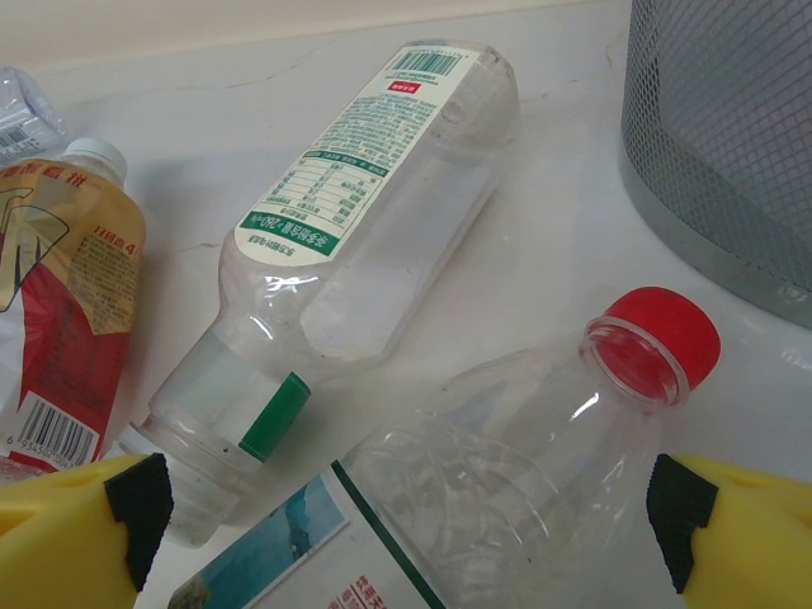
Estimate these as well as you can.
Query: Suppose I flip the picture like a mirror. Where does the red cap at (666, 334) land relative to the green-white labelled bottle at (369, 216): right or left?
(A) right
(B) left
Result: B
Query: Turn this photo upside down. Is the red cap at (666, 334) then to the left or right of the gripper?
(A) left
(B) right
Result: A
